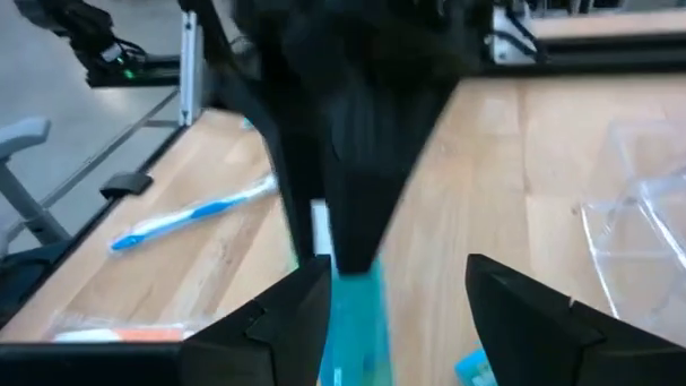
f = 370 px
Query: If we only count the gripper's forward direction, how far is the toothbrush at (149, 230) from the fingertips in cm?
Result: 22.6 centimetres
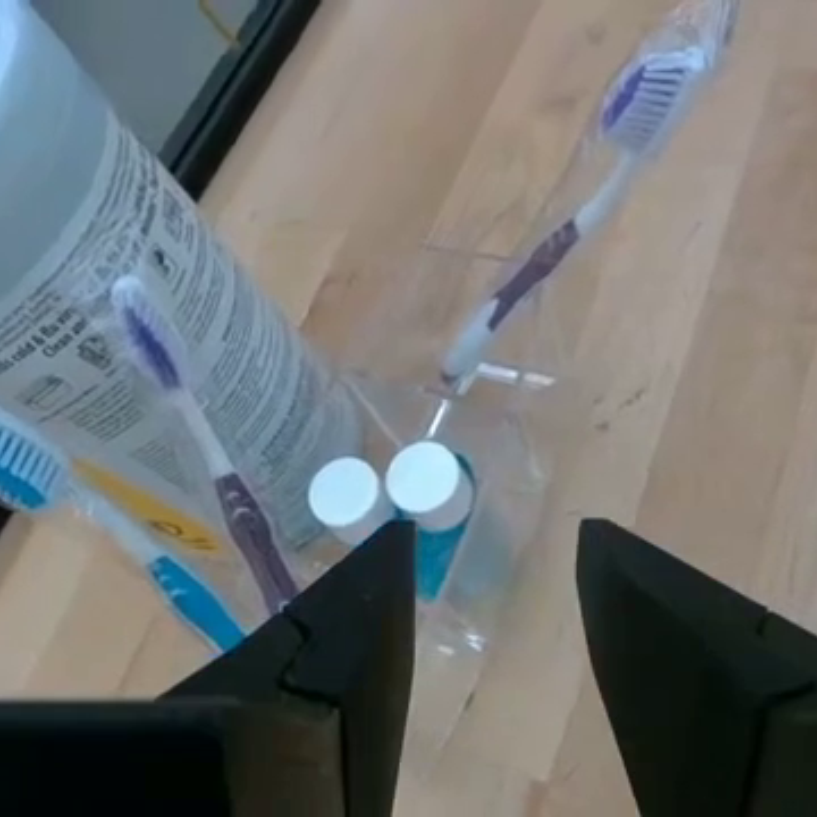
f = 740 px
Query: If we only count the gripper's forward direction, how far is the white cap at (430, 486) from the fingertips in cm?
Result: 9.8 centimetres
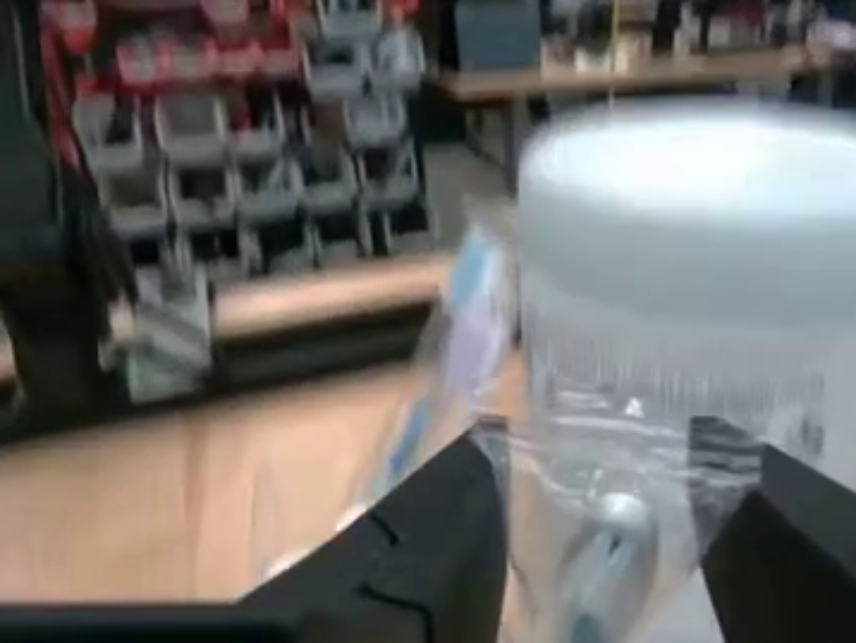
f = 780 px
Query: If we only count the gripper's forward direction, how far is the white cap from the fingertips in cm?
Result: 6.5 centimetres
